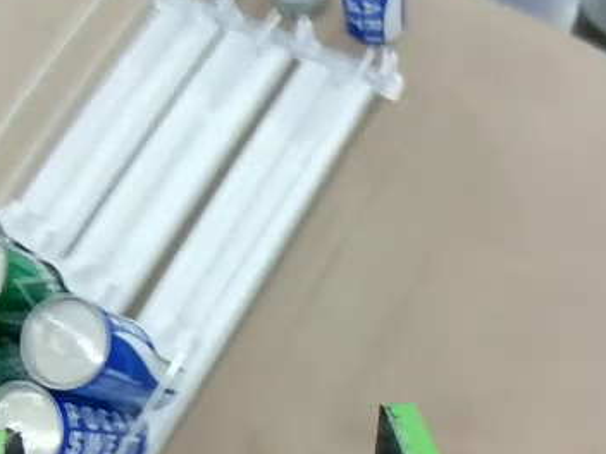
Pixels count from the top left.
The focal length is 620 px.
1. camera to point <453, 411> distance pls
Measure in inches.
16 inches
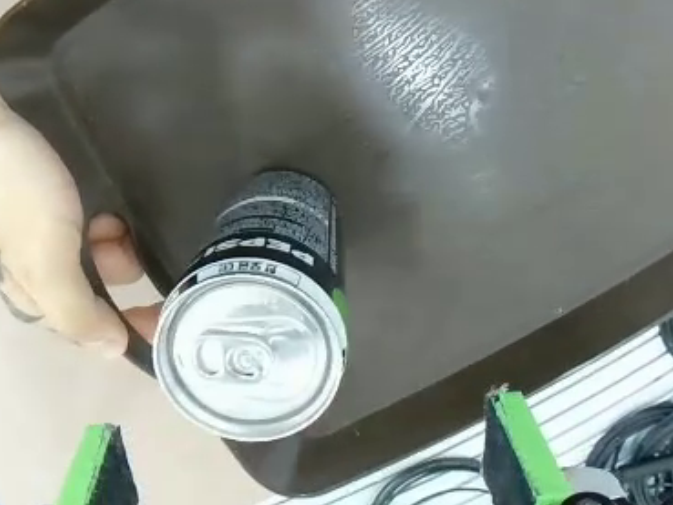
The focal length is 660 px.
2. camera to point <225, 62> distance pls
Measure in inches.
12 inches
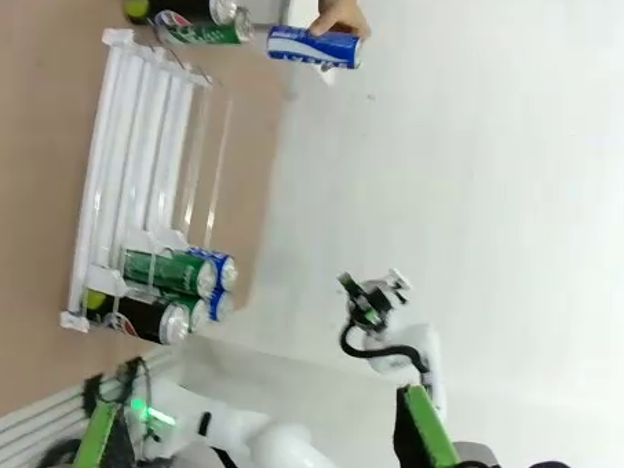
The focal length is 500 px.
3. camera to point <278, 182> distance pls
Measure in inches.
89 inches
